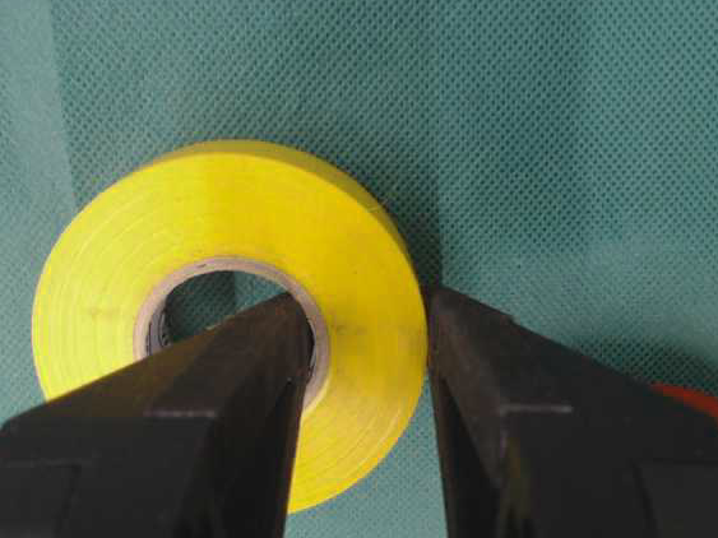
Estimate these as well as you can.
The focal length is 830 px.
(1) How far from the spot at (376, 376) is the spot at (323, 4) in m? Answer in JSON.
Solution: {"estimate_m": 0.071}
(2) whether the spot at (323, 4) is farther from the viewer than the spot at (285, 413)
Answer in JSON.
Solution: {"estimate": true}
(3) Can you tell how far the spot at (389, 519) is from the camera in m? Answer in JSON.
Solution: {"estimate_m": 0.186}
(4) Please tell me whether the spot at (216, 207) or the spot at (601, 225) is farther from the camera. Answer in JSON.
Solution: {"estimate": "spot at (601, 225)"}
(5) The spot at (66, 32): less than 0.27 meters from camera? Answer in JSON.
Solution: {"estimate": true}
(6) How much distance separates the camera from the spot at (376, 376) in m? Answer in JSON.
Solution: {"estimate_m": 0.148}
